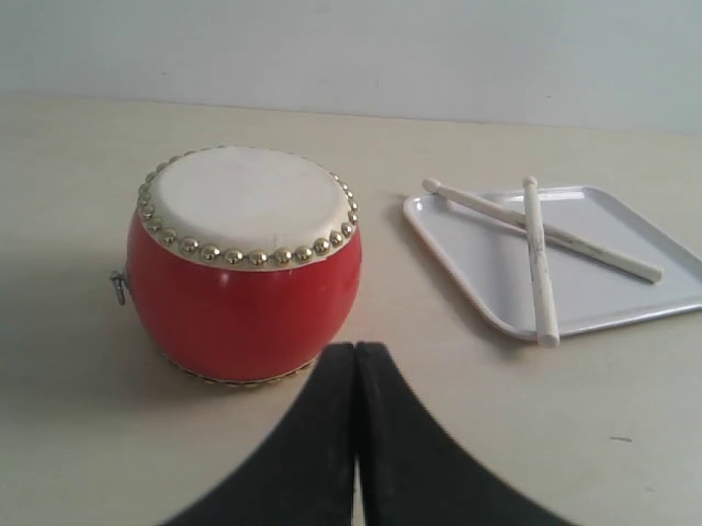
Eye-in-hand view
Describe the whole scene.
A red drum with a pale drumhead and a ring of gold-coloured studs sits on the left of a light tan surface. To its right, two pale sticks lie across a silvery-grey tray. Dark gripper fingers reach in from the bottom edge, and a plain pale wall is behind.
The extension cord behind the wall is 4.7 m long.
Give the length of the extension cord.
The extension cord is 4.7 m long.
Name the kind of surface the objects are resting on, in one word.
Tabletop
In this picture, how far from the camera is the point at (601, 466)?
31.8 centimeters
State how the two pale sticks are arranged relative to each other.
Crossed over one another
